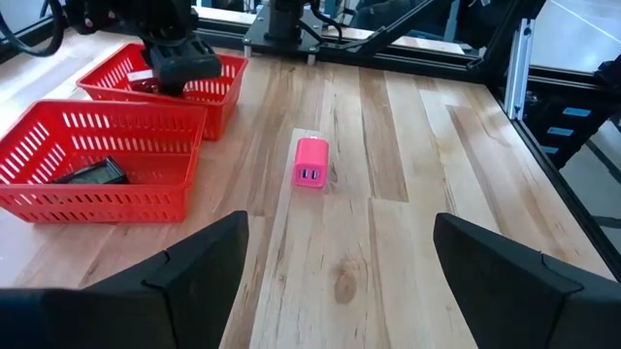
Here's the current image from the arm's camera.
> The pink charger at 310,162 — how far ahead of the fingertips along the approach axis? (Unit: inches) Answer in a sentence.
Ignoring sideways offset, the pink charger at 310,162 is ahead of the fingertips along the approach axis by 7.7in.
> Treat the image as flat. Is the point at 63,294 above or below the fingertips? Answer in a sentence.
The point at 63,294 appears below the fingertips in the image.
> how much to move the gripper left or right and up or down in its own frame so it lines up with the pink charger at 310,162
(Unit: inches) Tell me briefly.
Move the gripper 0.5in left and 1.4in down.
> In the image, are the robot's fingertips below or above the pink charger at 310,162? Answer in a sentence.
In the image, the robot's fingertips are below the pink charger at 310,162.
